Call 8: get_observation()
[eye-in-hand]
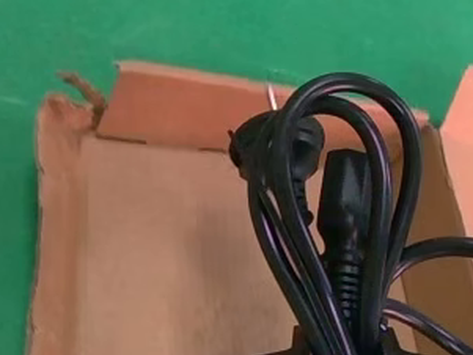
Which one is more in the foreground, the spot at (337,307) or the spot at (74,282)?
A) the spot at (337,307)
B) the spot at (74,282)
A
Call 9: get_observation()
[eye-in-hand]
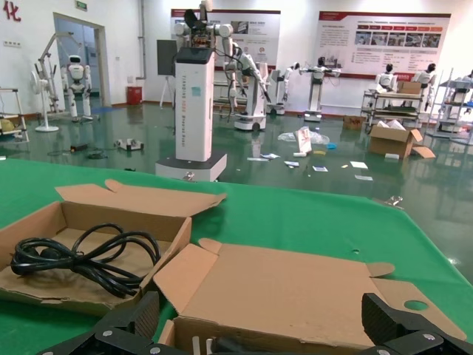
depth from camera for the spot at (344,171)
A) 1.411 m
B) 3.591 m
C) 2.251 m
B
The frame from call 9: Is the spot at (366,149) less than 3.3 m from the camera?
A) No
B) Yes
A
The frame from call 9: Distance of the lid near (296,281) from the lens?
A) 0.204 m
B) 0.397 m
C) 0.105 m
B
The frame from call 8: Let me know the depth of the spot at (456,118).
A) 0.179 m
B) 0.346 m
B
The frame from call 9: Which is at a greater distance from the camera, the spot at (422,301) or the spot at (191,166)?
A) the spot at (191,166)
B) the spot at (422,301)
A
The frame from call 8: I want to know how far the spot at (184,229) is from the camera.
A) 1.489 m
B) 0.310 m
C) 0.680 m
B
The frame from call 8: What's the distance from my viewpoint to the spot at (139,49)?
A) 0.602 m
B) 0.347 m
B
